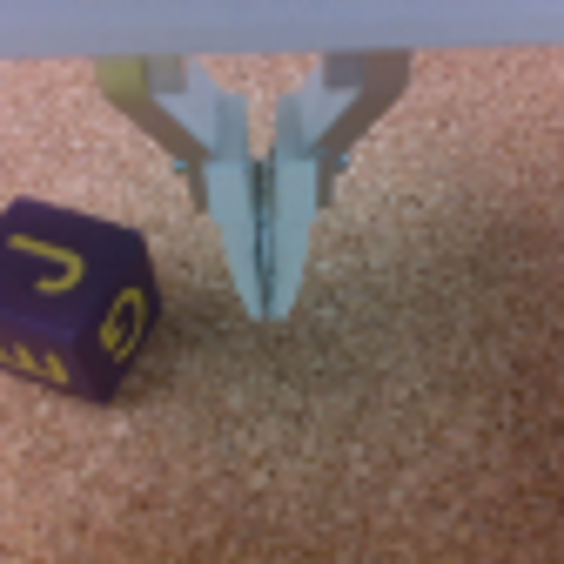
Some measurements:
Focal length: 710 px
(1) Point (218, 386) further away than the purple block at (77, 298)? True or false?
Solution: true
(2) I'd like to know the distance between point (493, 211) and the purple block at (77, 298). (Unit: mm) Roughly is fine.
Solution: about 129 millimetres
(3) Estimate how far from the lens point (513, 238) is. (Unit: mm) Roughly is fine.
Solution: about 213 millimetres
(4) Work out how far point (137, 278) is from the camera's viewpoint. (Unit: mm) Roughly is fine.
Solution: about 173 millimetres
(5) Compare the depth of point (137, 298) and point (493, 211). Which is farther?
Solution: point (493, 211)
